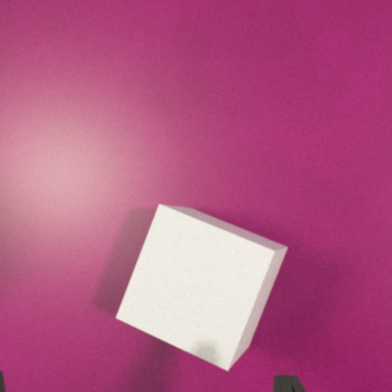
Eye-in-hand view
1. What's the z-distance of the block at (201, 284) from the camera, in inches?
6.5 inches.
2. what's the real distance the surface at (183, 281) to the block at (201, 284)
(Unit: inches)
0.2 inches.
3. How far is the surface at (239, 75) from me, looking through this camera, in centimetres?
20.0 centimetres.
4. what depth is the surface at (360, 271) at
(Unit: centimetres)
18.8 centimetres.
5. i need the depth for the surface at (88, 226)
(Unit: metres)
0.210 metres.
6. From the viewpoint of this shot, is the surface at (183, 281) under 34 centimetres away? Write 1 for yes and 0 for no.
1
